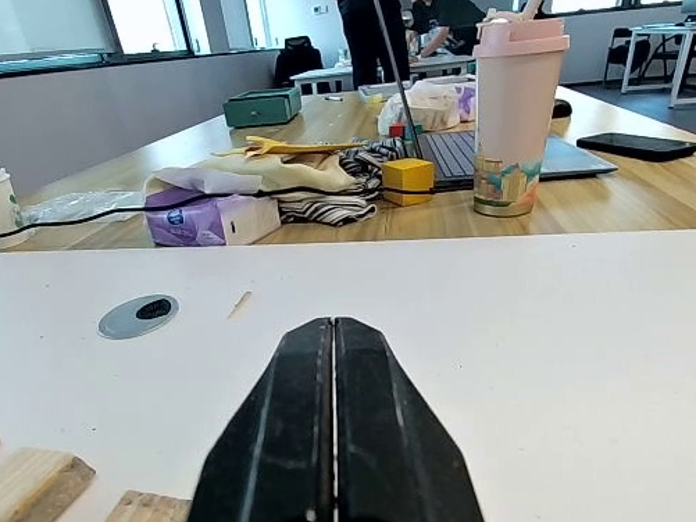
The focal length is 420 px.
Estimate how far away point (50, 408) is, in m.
0.25
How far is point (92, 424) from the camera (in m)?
0.24
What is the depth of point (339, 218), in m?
0.49
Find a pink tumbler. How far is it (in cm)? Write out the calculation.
Pixel: (516, 115)
Edge pixels: (477, 106), (550, 122)
Size in the image = √((550 − 477)² + (122 − 106)²) = 75 px
True size ≈ 6.9 cm
Depth = focal length × true size ÷ size in the image = 420 × 6.9 ÷ 75 = 38.6 cm
